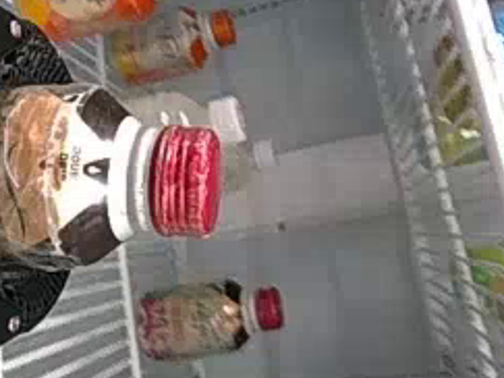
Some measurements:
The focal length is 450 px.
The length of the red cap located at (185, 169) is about 3.6 cm.
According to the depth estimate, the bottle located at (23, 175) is 13.7 cm from the camera.
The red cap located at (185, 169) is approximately 2.2 cm in width.
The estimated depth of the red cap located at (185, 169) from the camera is 14.5 cm.
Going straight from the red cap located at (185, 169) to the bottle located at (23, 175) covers 5.0 cm.
